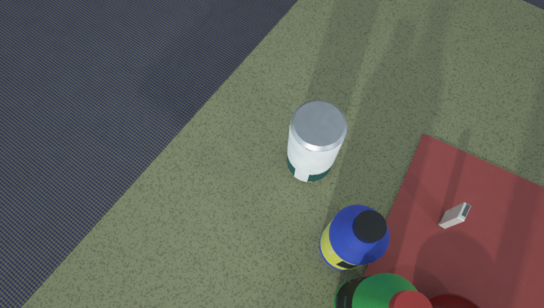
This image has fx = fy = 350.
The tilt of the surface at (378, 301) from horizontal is 64 deg.
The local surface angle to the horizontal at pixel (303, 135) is 0 deg.
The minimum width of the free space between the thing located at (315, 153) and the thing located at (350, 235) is 63 millimeters.
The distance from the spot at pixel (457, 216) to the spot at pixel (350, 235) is 164 millimeters.
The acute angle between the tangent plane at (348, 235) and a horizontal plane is 58 deg.
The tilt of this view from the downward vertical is 22 deg.
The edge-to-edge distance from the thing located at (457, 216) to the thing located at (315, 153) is 161 millimeters.
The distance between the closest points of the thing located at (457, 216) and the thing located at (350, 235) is 101 millimeters.
